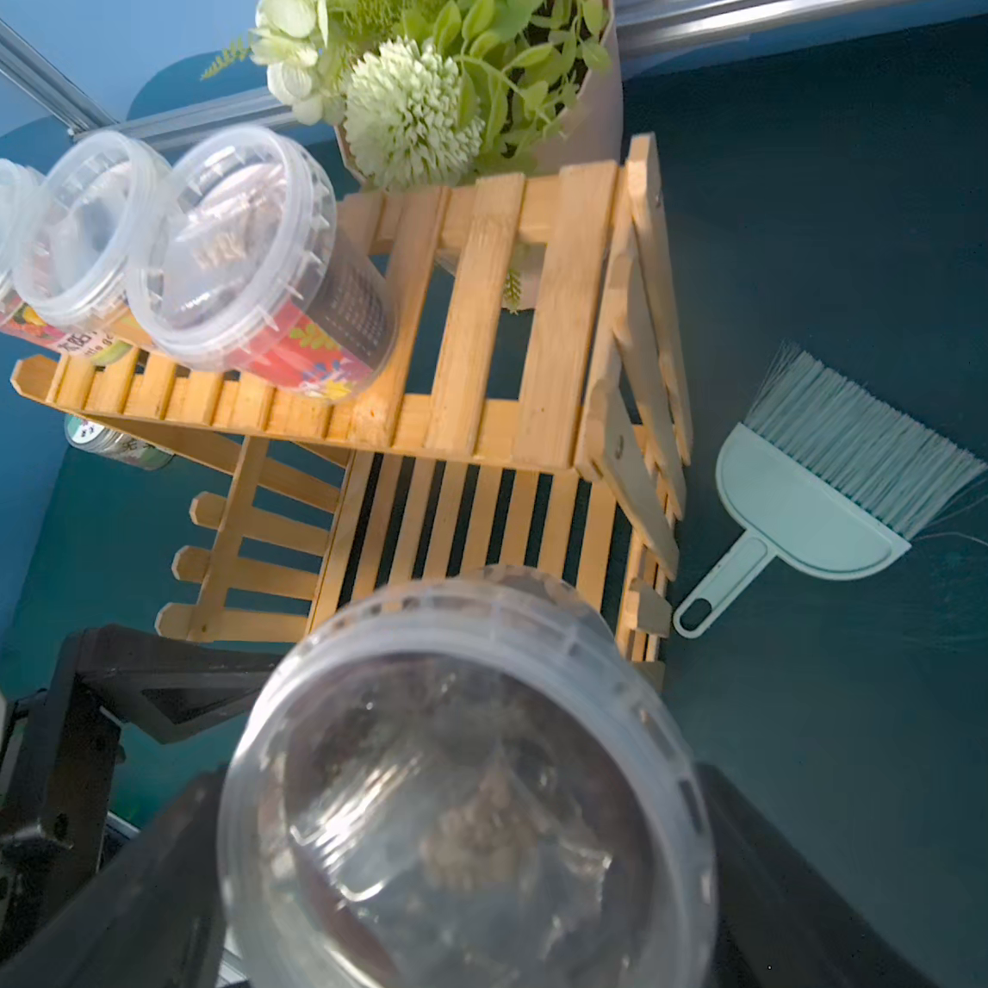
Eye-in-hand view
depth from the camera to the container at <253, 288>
156 mm
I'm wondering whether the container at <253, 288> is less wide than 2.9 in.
Yep
